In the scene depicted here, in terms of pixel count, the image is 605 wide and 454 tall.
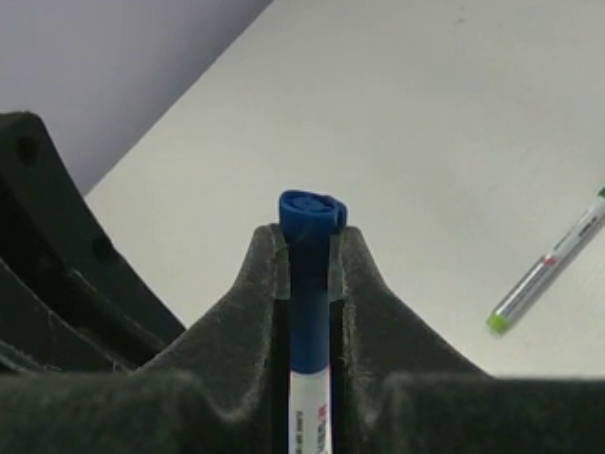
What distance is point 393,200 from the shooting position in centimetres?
52.1

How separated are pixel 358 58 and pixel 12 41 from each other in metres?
0.322

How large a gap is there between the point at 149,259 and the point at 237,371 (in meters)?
0.570

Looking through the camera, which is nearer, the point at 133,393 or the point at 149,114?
the point at 133,393

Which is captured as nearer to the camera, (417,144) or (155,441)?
(155,441)

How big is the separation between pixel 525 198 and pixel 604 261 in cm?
6.8

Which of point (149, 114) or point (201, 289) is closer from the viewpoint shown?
point (201, 289)

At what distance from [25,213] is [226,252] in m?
0.411

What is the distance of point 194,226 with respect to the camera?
0.623 metres

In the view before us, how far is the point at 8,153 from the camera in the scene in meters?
0.177

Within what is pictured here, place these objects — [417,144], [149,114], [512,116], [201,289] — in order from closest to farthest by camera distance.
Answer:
[512,116] → [417,144] → [201,289] → [149,114]

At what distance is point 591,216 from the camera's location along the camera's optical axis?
424 mm

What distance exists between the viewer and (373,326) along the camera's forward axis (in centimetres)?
9.4

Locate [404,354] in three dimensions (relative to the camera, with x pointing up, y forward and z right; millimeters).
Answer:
(-14, 85, 12)

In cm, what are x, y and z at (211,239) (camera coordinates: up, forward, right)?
(-0.9, 60.6, -7.5)

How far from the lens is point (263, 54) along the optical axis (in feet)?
2.296

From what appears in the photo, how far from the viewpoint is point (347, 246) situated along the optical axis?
0.424 ft

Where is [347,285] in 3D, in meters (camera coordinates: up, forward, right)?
(-0.008, 0.109, 0.007)

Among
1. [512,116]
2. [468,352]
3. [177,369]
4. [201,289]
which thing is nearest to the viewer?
[177,369]

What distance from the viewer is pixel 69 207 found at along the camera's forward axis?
0.621 feet

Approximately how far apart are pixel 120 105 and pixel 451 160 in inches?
15.38

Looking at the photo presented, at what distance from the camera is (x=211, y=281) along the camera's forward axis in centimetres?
58.0
